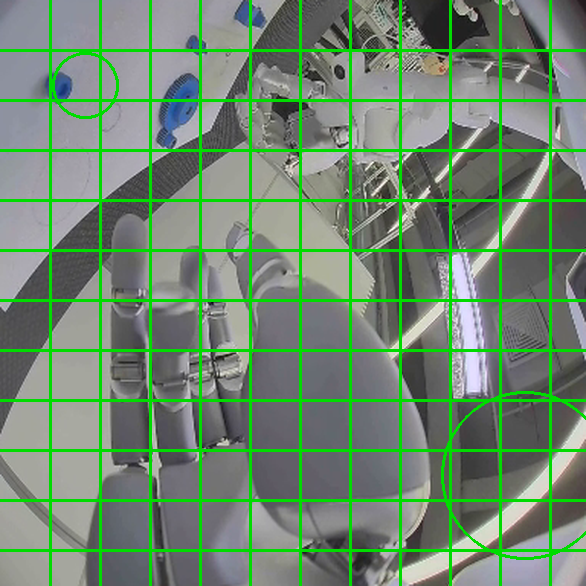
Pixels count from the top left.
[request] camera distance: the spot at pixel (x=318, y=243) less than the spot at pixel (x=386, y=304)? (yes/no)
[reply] Yes
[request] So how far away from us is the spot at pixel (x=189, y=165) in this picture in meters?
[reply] 0.37 m
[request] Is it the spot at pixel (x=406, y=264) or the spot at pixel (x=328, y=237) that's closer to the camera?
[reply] The spot at pixel (x=328, y=237)
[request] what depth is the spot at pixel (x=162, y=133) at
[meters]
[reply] 0.19 m
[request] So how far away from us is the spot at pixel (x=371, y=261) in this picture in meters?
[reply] 2.46 m
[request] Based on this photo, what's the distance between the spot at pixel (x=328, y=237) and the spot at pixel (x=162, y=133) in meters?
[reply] 1.10 m
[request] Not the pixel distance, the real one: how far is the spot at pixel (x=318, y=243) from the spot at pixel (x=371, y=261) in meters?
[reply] 1.52 m
